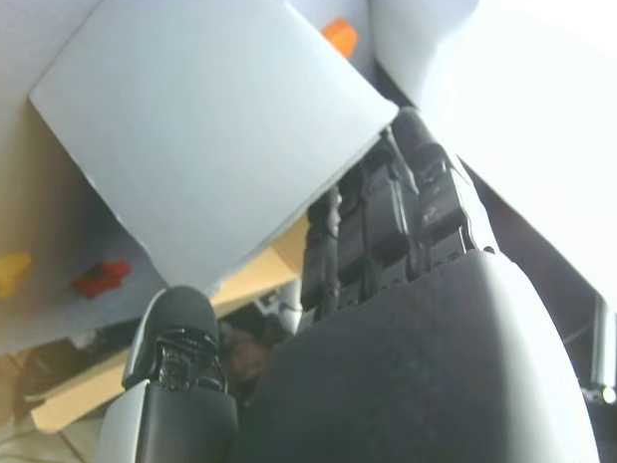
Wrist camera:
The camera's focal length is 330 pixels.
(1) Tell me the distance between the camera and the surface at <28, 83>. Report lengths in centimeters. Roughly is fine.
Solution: 19
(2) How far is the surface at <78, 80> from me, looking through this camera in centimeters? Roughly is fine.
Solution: 18
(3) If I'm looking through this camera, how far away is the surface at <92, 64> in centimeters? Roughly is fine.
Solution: 18
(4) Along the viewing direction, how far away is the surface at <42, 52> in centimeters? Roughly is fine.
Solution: 18
